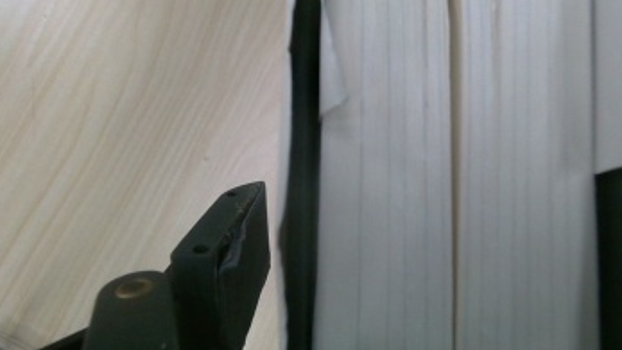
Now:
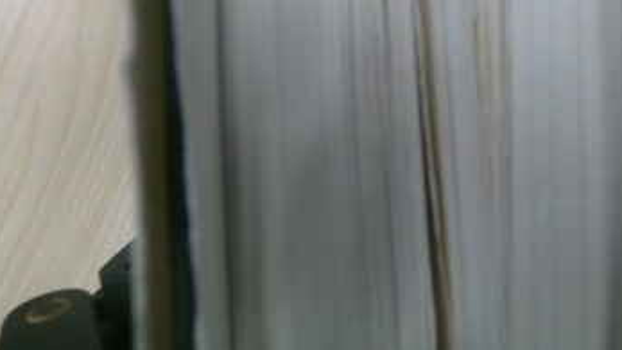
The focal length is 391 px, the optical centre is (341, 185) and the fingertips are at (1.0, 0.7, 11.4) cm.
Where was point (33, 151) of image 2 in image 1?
[86, 121]
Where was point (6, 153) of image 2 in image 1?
[62, 121]
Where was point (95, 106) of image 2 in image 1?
[144, 85]
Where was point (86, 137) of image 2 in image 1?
[133, 110]
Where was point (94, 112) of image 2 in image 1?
[142, 89]
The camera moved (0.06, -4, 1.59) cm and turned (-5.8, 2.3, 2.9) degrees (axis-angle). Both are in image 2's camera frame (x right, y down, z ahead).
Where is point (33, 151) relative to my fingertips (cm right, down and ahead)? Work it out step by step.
In image 1: (86, 121)
Lens distortion: small
With the camera's turn undone = (86, 121) rotated by (5.8, -2.3, -2.9) degrees = (53, 91)
Shift in y = 91 - 151 = -60 px
Pixels from centre = 91 - 185 = -94 px
Depth = (focal length * move down - pixels from centre * move ahead) / shift = (391 * (-4) - (-94) * 1.59) / (-60) = (-1564 - (-149.46)) / (-60) = -1414.54 / (-60) = 23.6 cm
Right of the camera: about -18.9 cm
Down from the camera: about -2.0 cm
From the fingertips = (right, down, depth) - fingertips = (-18.9, -2.0, 23.6) - (1.0, 0.7, 11.4) = (-19.9, -2.7, 12.2) cm
Between the fingers? no
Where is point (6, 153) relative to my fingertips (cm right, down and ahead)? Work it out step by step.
In image 1: (62, 121)
Lens distortion: small
With the camera's turn undone = (62, 121) rotated by (5.8, -2.3, -2.9) degrees = (27, 92)
Shift in y = 92 - 153 = -61 px
Pixels from centre = 92 - 185 = -93 px
Depth = (focal length * move down - pixels from centre * move ahead) / shift = (391 * (-4) - (-93) * 1.59) / (-61) = (-1564 - (-147.87)) / (-61) = -1416.13 / (-61) = 23.2 cm
Right of the camera: about -20.1 cm
Down from the camera: about -1.9 cm
From the fingertips = (right, down, depth) - fingertips = (-20.1, -1.9, 23.2) - (1.0, 0.7, 11.4) = (-21.1, -2.6, 11.8) cm
Between the fingers? no
